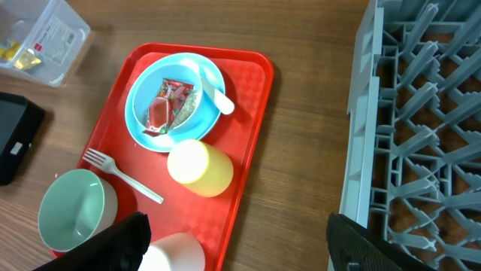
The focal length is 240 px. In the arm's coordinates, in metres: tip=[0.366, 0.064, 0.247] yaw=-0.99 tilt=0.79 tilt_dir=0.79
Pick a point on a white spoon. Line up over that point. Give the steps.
White spoon: at (222, 102)
Spot straight below the gripper: (276, 223)
Error right in the image ~ -0.072 m
Error up in the image ~ 0.173 m
Image right, in the arm's axes = (cos(yaw), sin(yaw)) = (cos(-0.99), sin(-0.99)) = (0.549, -0.836)
Image up, in the arm's axes = (-sin(yaw), cos(yaw)) = (0.836, 0.549)
Move = error right * image right + error up * image up = -0.072 * (0.549, -0.836) + 0.173 * (0.836, 0.549) = (0.105, 0.155) m
Goal = tip + move = (0.366, 0.064) + (0.105, 0.155) = (0.471, 0.219) m
Length of the move = sqrt(0.105**2 + 0.155**2) = 0.187 m
Lined up before the move (within 0.02 m)? 0.187 >= 0.02, so no
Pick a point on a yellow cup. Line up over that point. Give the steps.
Yellow cup: at (199, 165)
Spot straight below the gripper: (276, 223)
Error right in the image ~ -0.085 m
Error up in the image ~ 0.065 m
Image right, in the arm's axes = (cos(yaw), sin(yaw)) = (cos(-0.99), sin(-0.99)) = (0.549, -0.836)
Image up, in the arm's axes = (-sin(yaw), cos(yaw)) = (0.836, 0.549)
Move = error right * image right + error up * image up = -0.085 * (0.549, -0.836) + 0.065 * (0.836, 0.549) = (0.008, 0.107) m
Goal = tip + move = (0.366, 0.064) + (0.008, 0.107) = (0.374, 0.171) m
Length of the move = sqrt(0.008**2 + 0.107**2) = 0.107 m
Lined up before the move (within 0.02 m)? 0.107 >= 0.02, so no
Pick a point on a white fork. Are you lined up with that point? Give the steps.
White fork: at (101, 160)
Spot straight below the gripper: (276, 223)
Error right in the image ~ -0.297 m
Error up in the image ~ 0.097 m
Image right, in the arm's axes = (cos(yaw), sin(yaw)) = (cos(-0.99), sin(-0.99)) = (0.549, -0.836)
Image up, in the arm's axes = (-sin(yaw), cos(yaw)) = (0.836, 0.549)
Move = error right * image right + error up * image up = -0.297 * (0.549, -0.836) + 0.097 * (0.836, 0.549) = (-0.082, 0.302) m
Goal = tip + move = (0.366, 0.064) + (-0.082, 0.302) = (0.284, 0.366) m
Length of the move = sqrt((-0.082)**2 + 0.302**2) = 0.313 m
Lined up (within 0.02 m)? 0.313 >= 0.02, so no
